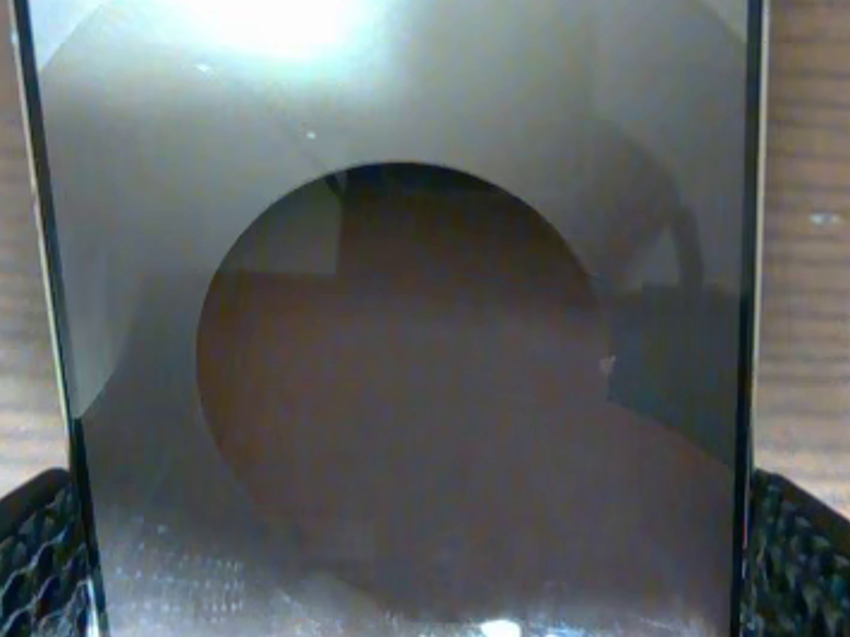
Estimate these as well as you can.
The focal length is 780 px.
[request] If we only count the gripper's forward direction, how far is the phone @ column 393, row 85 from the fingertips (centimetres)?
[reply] About 1.3 cm.
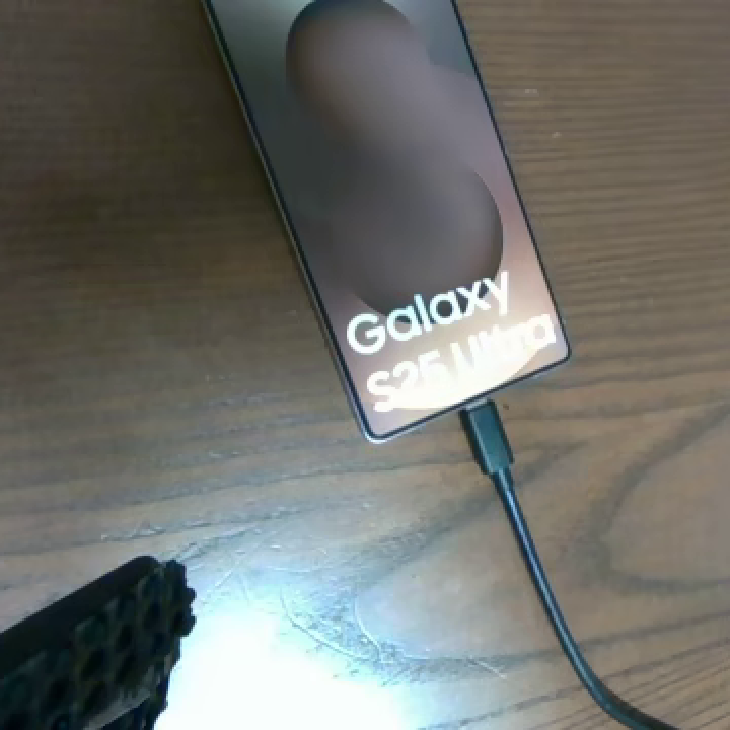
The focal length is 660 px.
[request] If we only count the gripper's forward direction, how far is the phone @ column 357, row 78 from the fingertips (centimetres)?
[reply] About 15.0 cm.
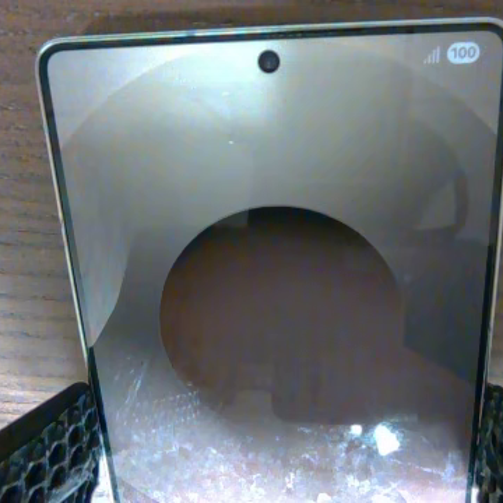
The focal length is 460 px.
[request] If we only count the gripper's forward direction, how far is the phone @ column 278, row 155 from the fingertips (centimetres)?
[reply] About 1.1 cm.
